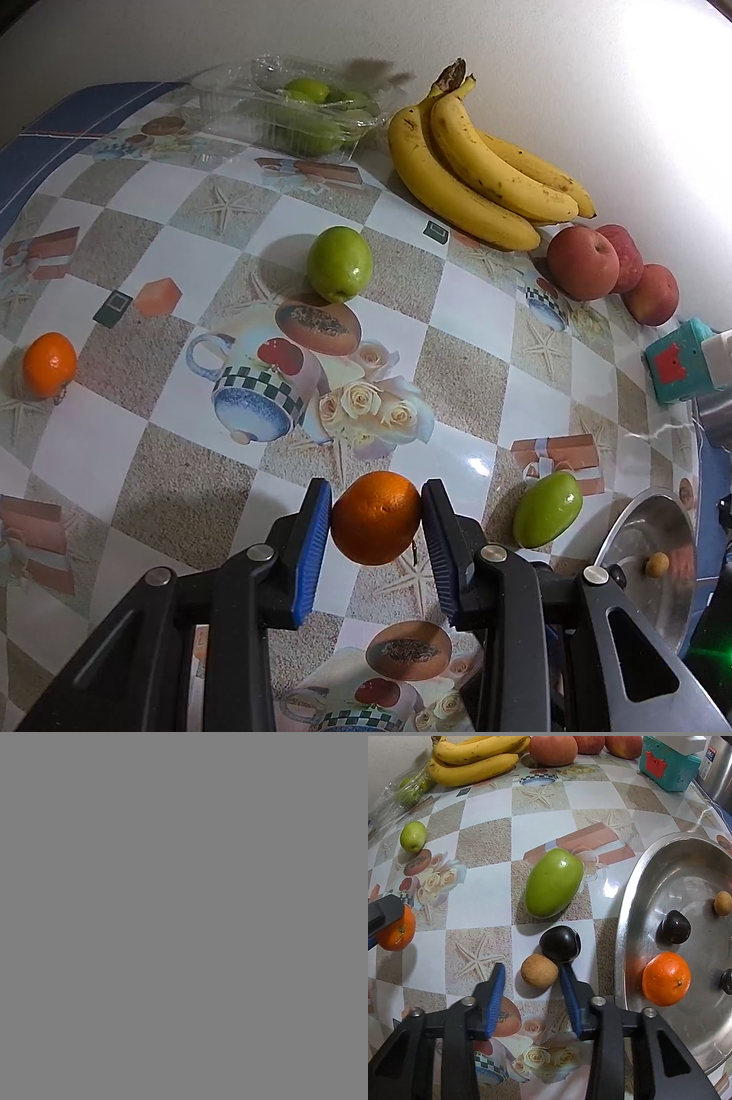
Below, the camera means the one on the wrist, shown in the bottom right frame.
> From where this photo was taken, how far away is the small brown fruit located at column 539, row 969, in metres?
0.113
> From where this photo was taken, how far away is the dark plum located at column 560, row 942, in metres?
0.114
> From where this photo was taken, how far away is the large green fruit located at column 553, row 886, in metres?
0.115
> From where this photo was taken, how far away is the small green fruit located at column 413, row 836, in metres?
0.167
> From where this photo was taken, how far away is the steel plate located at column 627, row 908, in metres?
0.102
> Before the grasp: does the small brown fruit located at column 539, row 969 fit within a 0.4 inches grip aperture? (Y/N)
N
